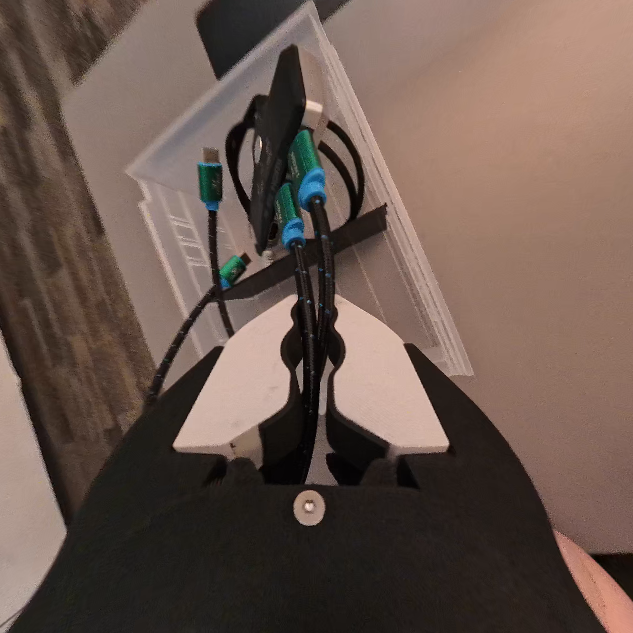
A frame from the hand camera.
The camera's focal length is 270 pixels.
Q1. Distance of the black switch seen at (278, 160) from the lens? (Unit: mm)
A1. 132 mm

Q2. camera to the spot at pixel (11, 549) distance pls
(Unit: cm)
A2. 160.6 cm

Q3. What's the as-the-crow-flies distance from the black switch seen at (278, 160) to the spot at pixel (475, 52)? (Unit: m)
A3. 0.253 m

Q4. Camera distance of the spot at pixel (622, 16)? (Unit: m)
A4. 0.210 m

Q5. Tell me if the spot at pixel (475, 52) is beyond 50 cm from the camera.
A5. no

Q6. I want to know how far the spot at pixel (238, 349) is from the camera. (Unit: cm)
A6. 9.3 cm

